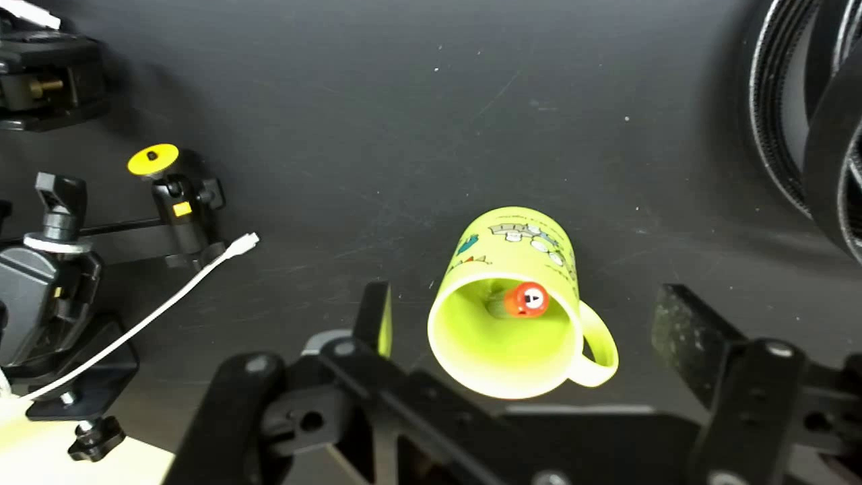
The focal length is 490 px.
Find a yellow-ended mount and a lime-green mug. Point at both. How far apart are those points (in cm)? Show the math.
Yellow-ended mount: pixel (157, 157), depth ≈ 34.2 cm
Lime-green mug: pixel (510, 356), depth ≈ 31.6 cm
Offset across the image ≈ 27.4 cm
Depth offset = 34.2 - 31.6 = 2.6 cm
Distance = sqrt(offset across the image^2 + depth offset^2) = sqrt(27.4^2 + 2.6^2) = 27.5 cm
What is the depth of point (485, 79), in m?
0.308
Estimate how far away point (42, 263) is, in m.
0.294
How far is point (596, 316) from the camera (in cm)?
33.5
